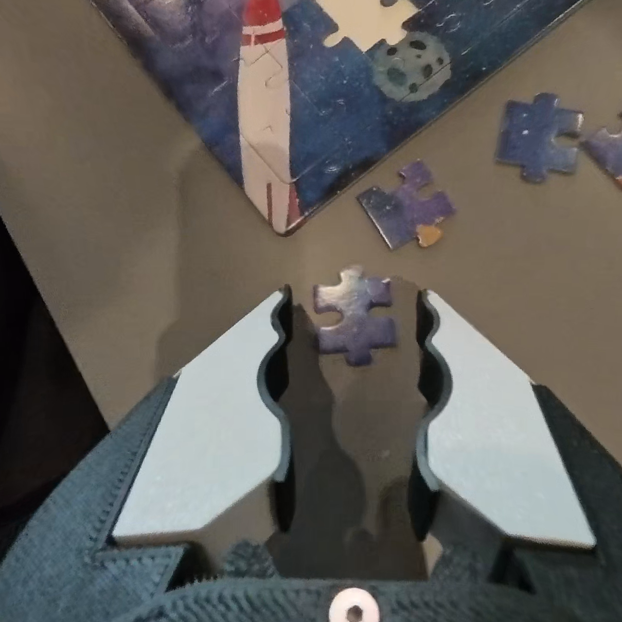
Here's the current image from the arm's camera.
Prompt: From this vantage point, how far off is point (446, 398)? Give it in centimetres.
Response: 8.5 cm

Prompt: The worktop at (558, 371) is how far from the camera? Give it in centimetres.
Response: 14.5 cm

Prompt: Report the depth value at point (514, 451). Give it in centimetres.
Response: 7.1 cm

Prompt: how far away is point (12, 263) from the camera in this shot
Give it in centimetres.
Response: 23.6 cm

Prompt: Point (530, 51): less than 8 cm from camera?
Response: No

